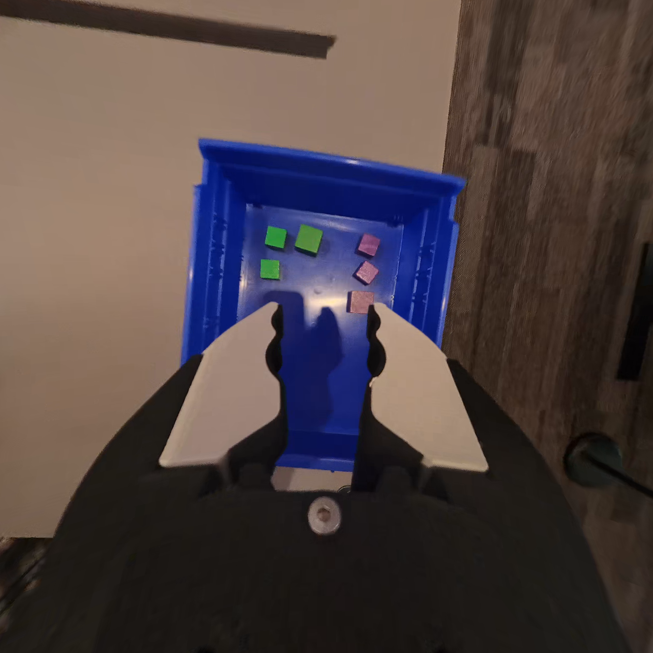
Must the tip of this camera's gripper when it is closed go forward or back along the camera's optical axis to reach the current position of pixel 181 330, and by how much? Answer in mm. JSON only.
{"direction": "forward", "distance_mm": 178}

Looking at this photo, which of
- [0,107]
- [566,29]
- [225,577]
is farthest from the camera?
[566,29]

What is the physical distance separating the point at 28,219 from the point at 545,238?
1.45 metres

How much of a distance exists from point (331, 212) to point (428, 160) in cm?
13.1

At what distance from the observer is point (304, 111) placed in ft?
1.00

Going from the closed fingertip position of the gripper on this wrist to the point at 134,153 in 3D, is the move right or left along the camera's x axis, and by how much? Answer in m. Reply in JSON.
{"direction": "left", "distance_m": 0.209}

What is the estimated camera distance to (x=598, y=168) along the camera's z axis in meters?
1.07

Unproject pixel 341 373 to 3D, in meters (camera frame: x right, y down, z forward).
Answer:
(0.019, 0.058, 0.336)

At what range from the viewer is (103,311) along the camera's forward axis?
314 millimetres

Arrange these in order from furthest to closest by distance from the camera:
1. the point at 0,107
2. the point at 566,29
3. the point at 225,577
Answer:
the point at 566,29, the point at 0,107, the point at 225,577

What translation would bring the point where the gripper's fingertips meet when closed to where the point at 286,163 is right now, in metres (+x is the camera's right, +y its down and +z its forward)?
(-0.033, -0.124, 0.081)

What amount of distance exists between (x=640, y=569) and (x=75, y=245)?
232.2 cm

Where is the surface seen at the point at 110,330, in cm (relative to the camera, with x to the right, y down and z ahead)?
(-25.0, 0.4, 31.6)

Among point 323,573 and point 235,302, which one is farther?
point 235,302

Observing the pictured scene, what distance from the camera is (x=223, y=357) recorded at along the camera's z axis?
91 millimetres

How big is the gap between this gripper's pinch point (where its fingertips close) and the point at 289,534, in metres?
0.11

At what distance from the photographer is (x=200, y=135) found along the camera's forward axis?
301mm

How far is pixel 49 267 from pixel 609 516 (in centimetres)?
204.8

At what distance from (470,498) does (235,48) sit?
0.43m

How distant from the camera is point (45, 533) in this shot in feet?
1.10

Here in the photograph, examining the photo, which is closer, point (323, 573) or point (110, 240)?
point (323, 573)

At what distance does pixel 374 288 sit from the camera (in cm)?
32.7

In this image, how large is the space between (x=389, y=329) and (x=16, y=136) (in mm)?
446

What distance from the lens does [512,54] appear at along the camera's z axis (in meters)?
1.01

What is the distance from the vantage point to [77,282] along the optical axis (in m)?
0.31

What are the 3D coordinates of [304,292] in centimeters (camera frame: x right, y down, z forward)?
(-2.6, -4.0, 32.3)

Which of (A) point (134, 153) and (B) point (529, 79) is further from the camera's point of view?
(B) point (529, 79)
